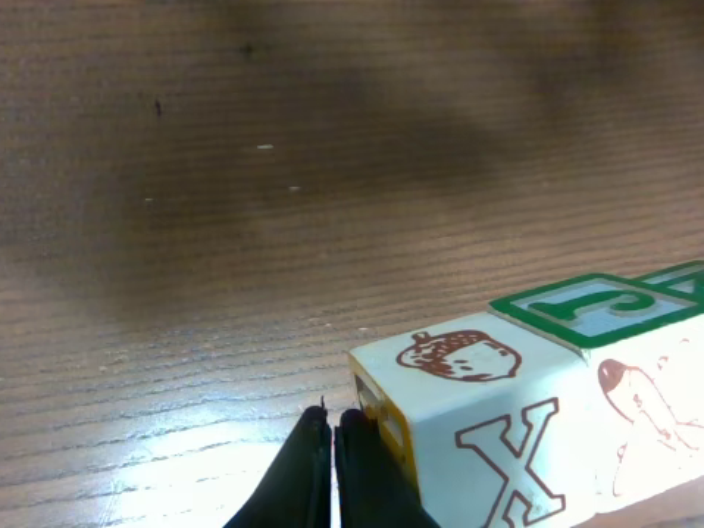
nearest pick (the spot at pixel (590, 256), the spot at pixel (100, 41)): the spot at pixel (100, 41)
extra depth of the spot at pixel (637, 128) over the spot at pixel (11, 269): 6.6 cm
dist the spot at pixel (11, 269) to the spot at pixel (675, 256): 26.7 cm
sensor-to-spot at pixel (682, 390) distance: 9.2 cm
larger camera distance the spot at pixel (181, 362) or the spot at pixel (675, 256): the spot at pixel (675, 256)
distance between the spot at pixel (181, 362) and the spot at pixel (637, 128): 21.4 cm
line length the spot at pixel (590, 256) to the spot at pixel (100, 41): 20.6 cm
